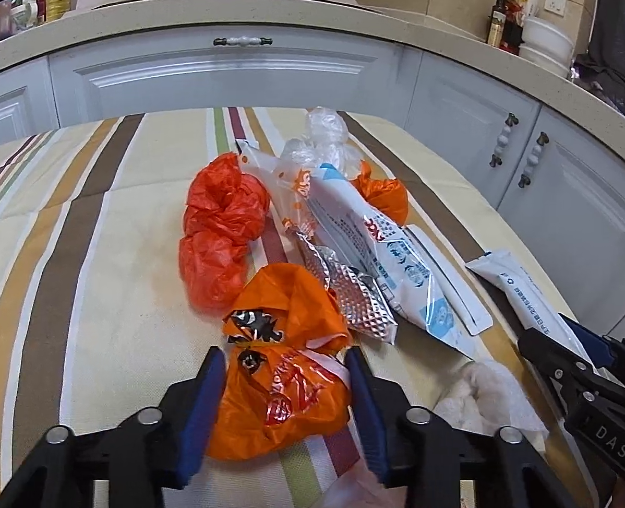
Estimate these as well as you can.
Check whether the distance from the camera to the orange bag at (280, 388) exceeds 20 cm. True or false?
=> false
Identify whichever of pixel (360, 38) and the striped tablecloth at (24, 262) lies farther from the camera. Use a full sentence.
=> Between pixel (360, 38) and the striped tablecloth at (24, 262), the greater distance from the camera belongs to pixel (360, 38).
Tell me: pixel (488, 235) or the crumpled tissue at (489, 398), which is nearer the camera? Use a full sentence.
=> Of pixel (488, 235) and the crumpled tissue at (489, 398), the lower depth value goes to the crumpled tissue at (489, 398).
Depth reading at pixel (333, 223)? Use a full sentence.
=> Pixel (333, 223) lies at roughly 17.8 cm from the camera.
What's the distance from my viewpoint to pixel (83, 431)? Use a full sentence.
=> The range from the camera to pixel (83, 431) is 9.5 cm.
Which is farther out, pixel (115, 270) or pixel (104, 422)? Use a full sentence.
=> Of pixel (115, 270) and pixel (104, 422), the one with the larger depth is pixel (115, 270).
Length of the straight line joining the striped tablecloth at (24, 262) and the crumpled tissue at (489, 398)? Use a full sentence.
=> A straight line from the striped tablecloth at (24, 262) to the crumpled tissue at (489, 398) would be 27.4 cm long.
